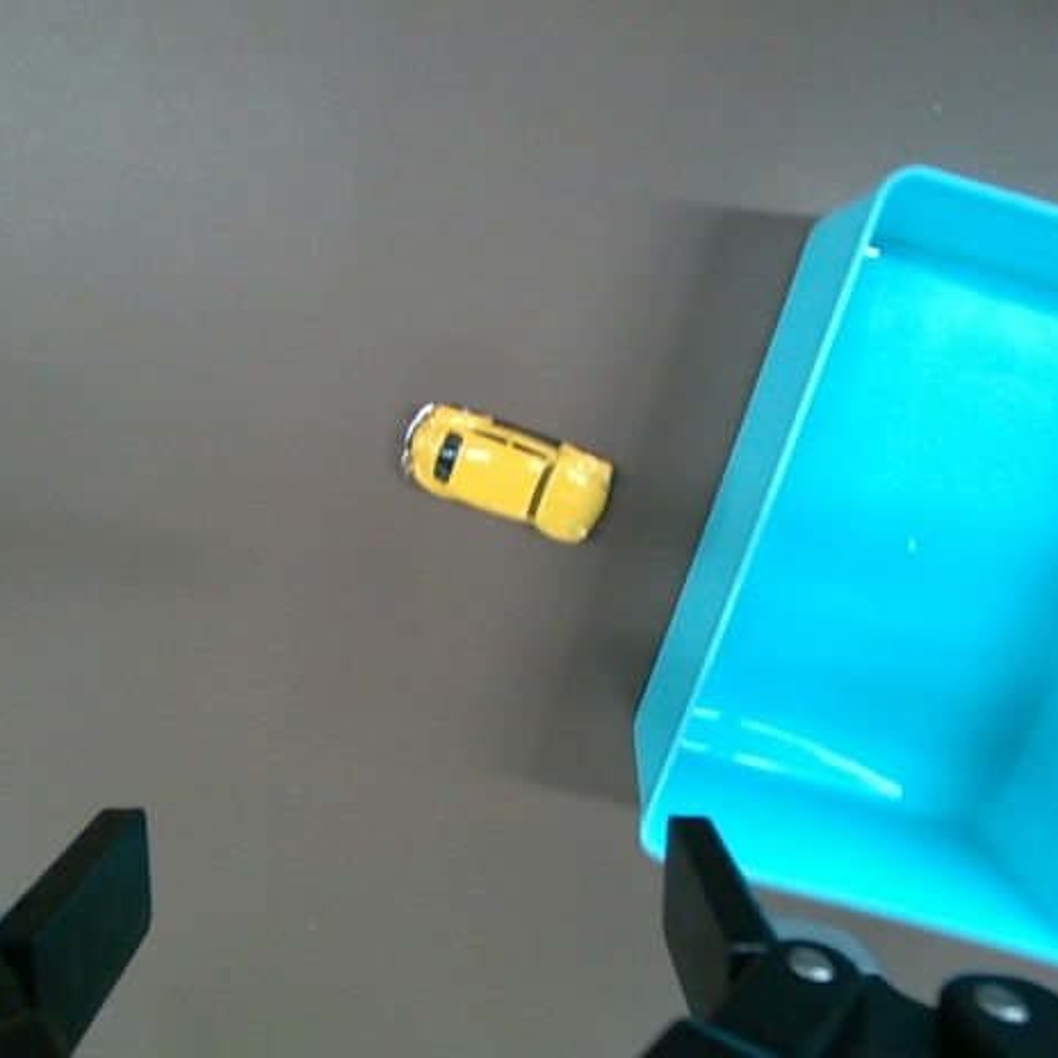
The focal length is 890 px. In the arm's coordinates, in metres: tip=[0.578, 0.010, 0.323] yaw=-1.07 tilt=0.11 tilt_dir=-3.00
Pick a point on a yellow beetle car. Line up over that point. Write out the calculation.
Yellow beetle car: at (505, 470)
Where the gripper would land: (468, 503)
Error right in the image ≈ 0.019 m
Error up in the image ≈ 0.017 m
Image right, in the arm's axes = (cos(yaw), sin(yaw)) = (cos(-1.07), sin(-1.07)) = (0.480, -0.877)
Image up, in the arm's axes = (-sin(yaw), cos(yaw)) = (0.877, 0.480)
Move = error right * image right + error up * image up = 0.019 * (0.480, -0.877) + 0.017 * (0.877, 0.480) = (0.024, -0.009) m
Goal = tip + move = (0.578, 0.010) + (0.024, -0.009) = (0.602, 0.001) m
Length of the move = sqrt(0.024^2 + (-0.009)^2) = 0.026 m
Lined up to begin with (within 0.02 m)? 0.026 >= 0.02, so no
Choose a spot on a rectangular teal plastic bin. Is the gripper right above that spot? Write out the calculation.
Rectangular teal plastic bin: at (920, 694)
Where the gripper would land: (468, 503)
Error right in the image ≈ 0.255 m
Error up in the image ≈ -0.118 m
Image right, in the arm's axes = (cos(yaw), sin(yaw)) = (cos(-1.07), sin(-1.07)) = (0.480, -0.877)
Image up, in the arm's axes = (-sin(yaw), cos(yaw)) = (0.877, 0.480)
Move = error right * image right + error up * image up = 0.255 * (0.480, -0.877) + (-0.118) * (0.877, 0.480) = (0.019, -0.280) m
Goal = tip + move = (0.578, 0.010) + (0.019, -0.280) = (0.597, -0.270) m
Length of the move = sqrt(0.019^2 + (-0.280)^2) = 0.281 m
Lined up (within 0.02 m)? 0.281 >= 0.02, so no
